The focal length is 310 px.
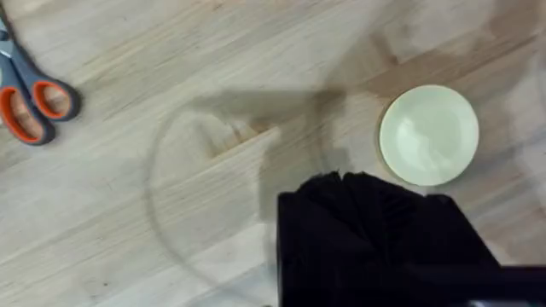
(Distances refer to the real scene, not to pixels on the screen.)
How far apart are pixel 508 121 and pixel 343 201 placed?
319 mm

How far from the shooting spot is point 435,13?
1.156ft

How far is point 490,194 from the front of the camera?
1.218 ft

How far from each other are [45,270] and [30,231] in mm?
49

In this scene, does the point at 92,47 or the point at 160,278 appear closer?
the point at 92,47

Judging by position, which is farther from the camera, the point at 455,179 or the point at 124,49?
the point at 455,179

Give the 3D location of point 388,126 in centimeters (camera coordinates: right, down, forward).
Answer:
(13.6, -3.4, 35.7)

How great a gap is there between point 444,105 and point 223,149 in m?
0.26

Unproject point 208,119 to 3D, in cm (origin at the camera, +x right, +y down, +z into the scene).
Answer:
(-7.0, -4.2, 35.2)

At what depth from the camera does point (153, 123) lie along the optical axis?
35.0 centimetres

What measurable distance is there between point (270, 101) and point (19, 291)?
363 millimetres

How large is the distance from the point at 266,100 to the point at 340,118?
3.47 inches

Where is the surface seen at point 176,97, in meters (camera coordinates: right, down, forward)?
(-0.106, -0.066, 0.349)

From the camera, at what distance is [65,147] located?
34.9 centimetres

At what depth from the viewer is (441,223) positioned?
0.15 meters

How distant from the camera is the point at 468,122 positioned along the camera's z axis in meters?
0.36

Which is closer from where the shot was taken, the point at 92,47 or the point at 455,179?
the point at 92,47

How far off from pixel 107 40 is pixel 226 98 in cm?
14.4

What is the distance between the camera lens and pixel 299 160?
0.36m

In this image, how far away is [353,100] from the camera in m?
0.36

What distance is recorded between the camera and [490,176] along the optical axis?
1.213 feet
